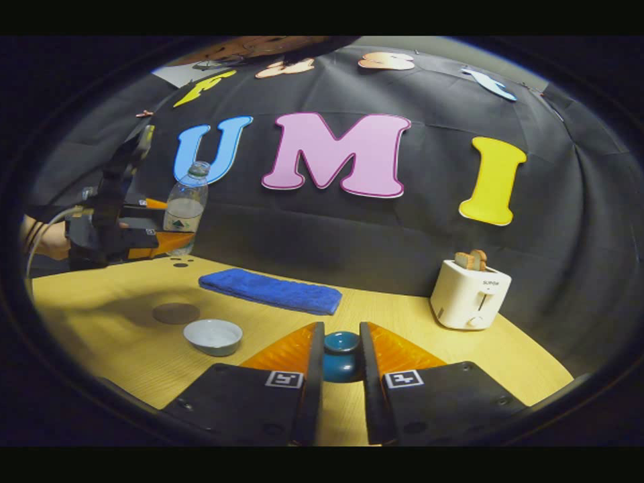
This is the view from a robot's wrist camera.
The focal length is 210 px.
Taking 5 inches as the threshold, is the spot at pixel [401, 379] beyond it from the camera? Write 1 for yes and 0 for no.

0

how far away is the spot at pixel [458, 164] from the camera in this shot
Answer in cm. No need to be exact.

40

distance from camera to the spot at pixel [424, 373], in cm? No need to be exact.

6

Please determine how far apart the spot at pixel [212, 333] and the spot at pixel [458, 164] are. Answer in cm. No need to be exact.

67

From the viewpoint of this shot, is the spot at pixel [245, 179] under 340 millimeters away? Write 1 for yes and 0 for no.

0

